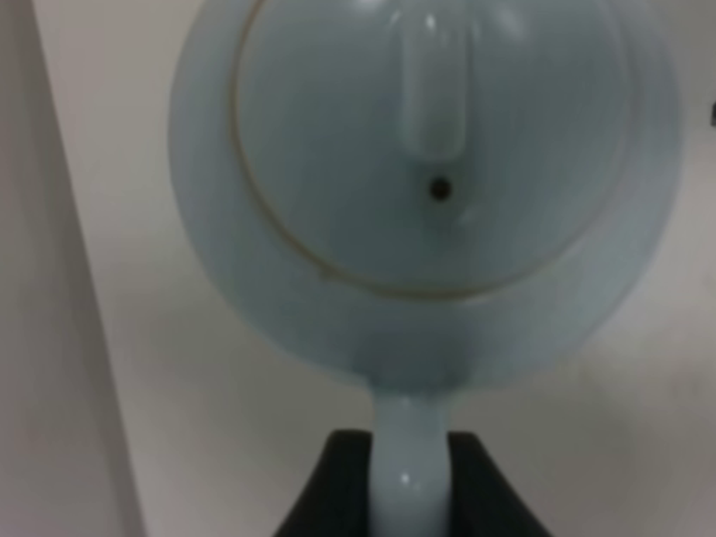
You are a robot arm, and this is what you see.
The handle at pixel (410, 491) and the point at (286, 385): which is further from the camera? point at (286, 385)
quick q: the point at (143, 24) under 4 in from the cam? No
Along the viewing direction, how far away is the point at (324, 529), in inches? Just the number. 3.7
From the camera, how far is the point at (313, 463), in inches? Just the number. 9.4
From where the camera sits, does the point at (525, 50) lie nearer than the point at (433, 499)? No
